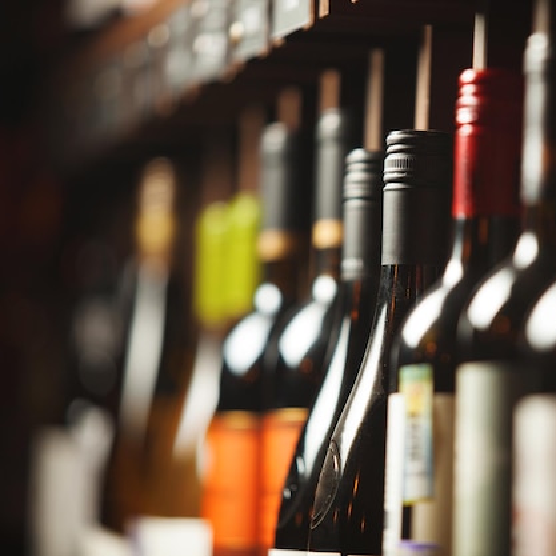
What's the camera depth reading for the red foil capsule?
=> ~0.75 m
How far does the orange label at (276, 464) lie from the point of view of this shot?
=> ~0.92 m
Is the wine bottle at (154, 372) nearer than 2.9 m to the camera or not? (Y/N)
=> Y
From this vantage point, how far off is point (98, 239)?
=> ~1.57 m
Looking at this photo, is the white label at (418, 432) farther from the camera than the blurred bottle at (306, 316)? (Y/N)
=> N
